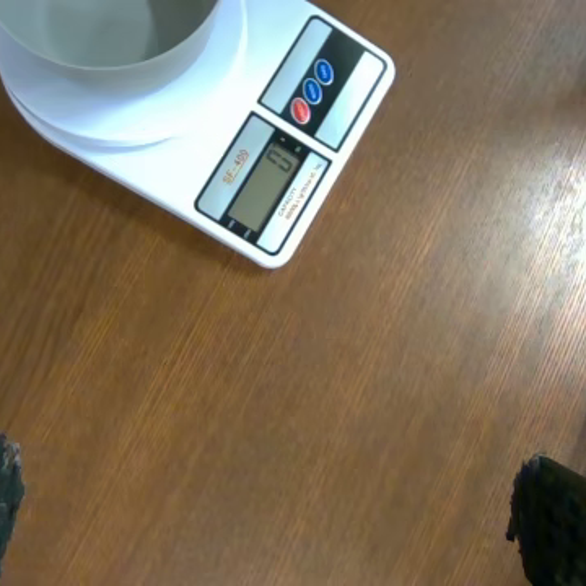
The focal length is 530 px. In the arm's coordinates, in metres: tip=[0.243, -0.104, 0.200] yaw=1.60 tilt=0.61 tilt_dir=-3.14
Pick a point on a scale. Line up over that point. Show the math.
Scale: at (230, 144)
Spot straight below the gripper: (268, 410)
Gap right in the image ~ -0.024 m
Gap up in the image ~ 0.151 m
Image right, in the arm's axes = (cos(yaw), sin(yaw)) = (cos(1.60), sin(1.60)) = (-0.029, 1.000)
Image up, in the arm's axes = (-sin(yaw), cos(yaw)) = (-1.000, -0.029)
Move = gap right * image right + gap up * image up = -0.024 * (-0.029, 1.000) + 0.151 * (-1.000, -0.029) = (-0.150, -0.028) m
New position = tip + move = (0.243, -0.104) + (-0.150, -0.028) = (0.093, -0.132) m
Length of the move = sqrt((-0.150)**2 + (-0.028)**2) = 0.153 m
Lined up before the move (within 0.02 m)? 0.153 >= 0.02, so no
